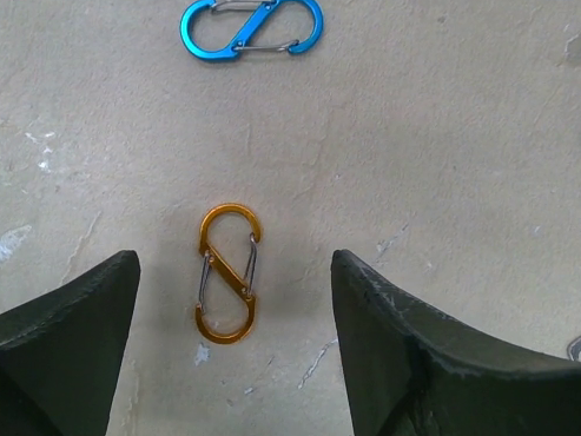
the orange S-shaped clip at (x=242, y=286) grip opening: 1.9 cm
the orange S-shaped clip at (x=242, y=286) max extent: 5.2 cm
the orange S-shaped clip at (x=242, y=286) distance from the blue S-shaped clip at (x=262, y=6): 10.3 cm
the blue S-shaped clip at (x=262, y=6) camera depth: 16.5 cm
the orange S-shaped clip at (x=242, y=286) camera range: 17.0 cm
